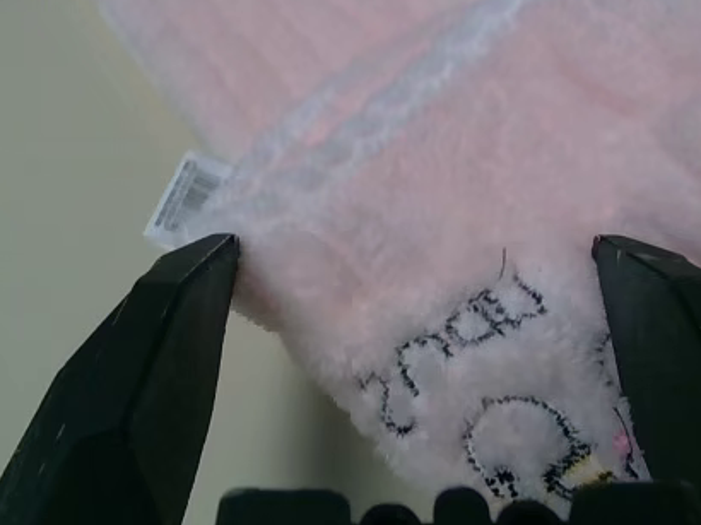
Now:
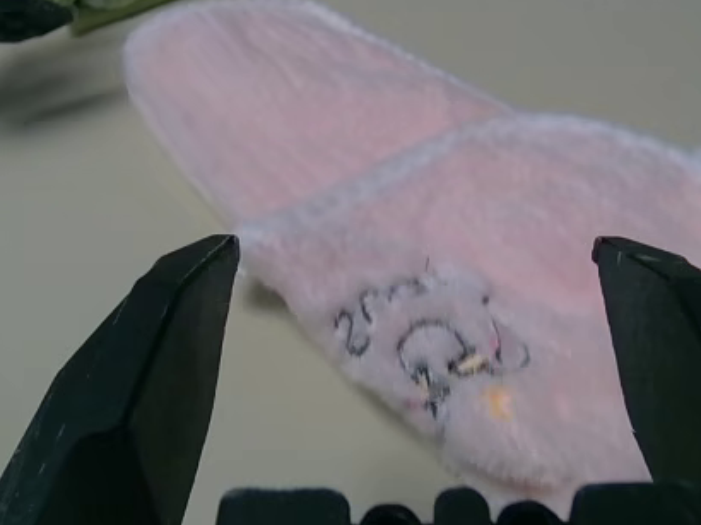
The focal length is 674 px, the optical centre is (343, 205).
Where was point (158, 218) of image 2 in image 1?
[87, 119]
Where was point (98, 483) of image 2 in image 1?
on the gripper
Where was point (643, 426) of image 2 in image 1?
on the gripper
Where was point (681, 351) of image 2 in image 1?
on the gripper
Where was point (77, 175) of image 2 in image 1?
out of view
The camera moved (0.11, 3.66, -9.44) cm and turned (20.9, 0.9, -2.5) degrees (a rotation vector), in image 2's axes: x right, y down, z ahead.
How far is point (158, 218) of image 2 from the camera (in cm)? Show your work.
In image 1: (87, 119)
Lens distortion: small
Without the rotation = (87, 119) rotated by (-20.9, -0.9, 2.5) degrees = (69, 357)
Parallax in y = 357 - 218 = 139 px
Pixels from centre = 357 - 205 = 152 px
Depth = (focal length * move down - pixels from centre * move ahead) / parallax = (674 * 3.66 - 152 * (-9.44)) / 139 = (2466.84 - (-1434.88)) / 139 = 3901.72 / 139 = 28.1 cm
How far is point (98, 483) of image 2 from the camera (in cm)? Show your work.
In image 1: it moves with the camera, so can't triangulate
Estimated depth: about 7.6 cm
